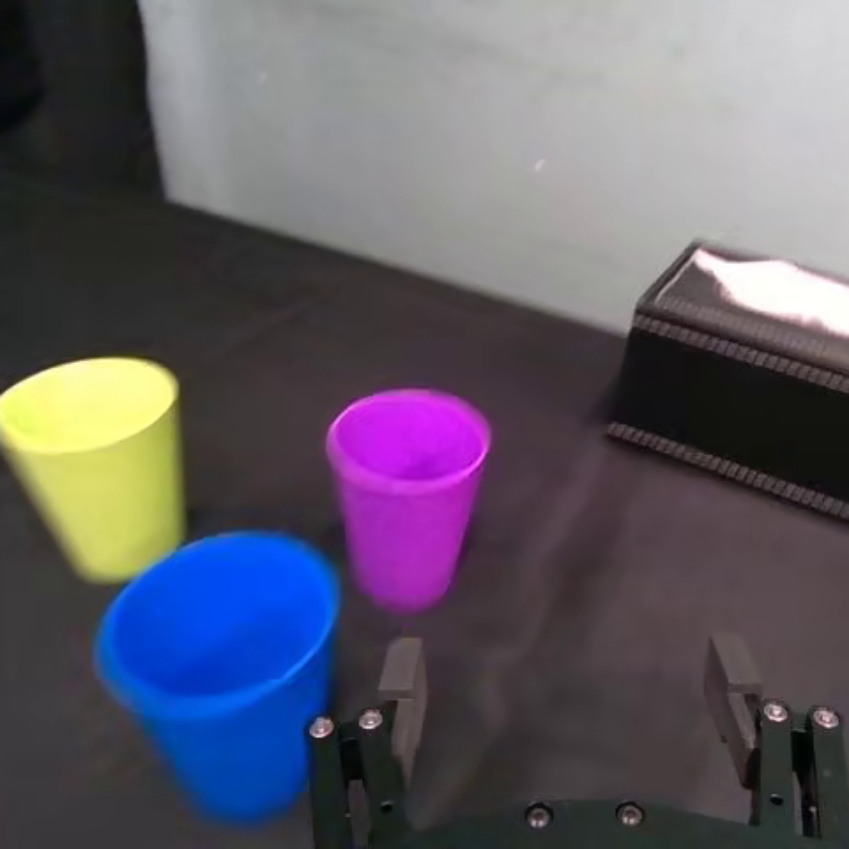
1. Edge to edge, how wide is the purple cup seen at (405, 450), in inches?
The purple cup seen at (405, 450): about 2.2 inches.
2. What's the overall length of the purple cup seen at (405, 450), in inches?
Estimated 3.7 inches.
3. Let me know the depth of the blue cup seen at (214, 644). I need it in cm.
I'd say 24.4 centimeters.
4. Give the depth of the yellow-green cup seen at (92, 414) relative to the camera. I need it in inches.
I'd say 12.1 inches.
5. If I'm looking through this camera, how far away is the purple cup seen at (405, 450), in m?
I'd estimate 0.323 meters.
